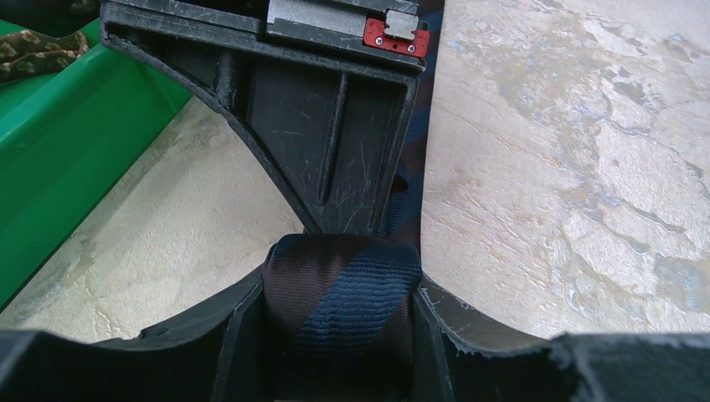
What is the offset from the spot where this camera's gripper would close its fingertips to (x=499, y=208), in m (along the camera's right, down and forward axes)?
(0.076, -0.021, 0.029)

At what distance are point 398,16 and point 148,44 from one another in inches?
3.13

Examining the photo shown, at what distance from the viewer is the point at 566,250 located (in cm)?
16.2

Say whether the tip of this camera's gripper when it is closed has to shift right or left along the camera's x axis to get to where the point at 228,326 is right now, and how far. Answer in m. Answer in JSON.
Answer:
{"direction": "left", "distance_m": 0.022}

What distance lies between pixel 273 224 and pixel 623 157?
0.616 ft

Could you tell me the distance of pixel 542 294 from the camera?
151 millimetres

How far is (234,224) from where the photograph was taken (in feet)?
0.601

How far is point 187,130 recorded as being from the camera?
227 mm

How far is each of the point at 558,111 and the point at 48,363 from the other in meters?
0.244

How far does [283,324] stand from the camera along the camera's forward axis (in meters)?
0.100

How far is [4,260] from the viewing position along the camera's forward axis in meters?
0.156

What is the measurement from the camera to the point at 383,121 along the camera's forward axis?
12.5cm

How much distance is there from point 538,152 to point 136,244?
0.216 m

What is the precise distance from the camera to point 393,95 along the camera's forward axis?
0.123 m

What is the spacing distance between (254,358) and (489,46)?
0.834ft

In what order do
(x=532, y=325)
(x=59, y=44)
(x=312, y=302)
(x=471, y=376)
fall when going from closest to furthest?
(x=471, y=376), (x=312, y=302), (x=532, y=325), (x=59, y=44)

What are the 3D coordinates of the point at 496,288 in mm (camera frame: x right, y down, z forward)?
(58, 37, 154)

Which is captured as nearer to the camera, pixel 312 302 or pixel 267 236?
pixel 312 302

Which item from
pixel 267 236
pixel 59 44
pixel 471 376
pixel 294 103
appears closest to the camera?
pixel 471 376

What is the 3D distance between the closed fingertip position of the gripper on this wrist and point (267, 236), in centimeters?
4.8

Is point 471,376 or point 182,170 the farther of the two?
point 182,170

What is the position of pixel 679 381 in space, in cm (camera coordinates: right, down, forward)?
(2.8, 1.6, 3.1)

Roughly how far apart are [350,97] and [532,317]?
113mm

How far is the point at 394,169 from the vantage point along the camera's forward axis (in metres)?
0.125

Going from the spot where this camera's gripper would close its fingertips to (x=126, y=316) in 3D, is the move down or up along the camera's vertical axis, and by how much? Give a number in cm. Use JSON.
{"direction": "down", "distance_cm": 2.6}

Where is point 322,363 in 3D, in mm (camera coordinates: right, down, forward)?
(-10, 44, 98)
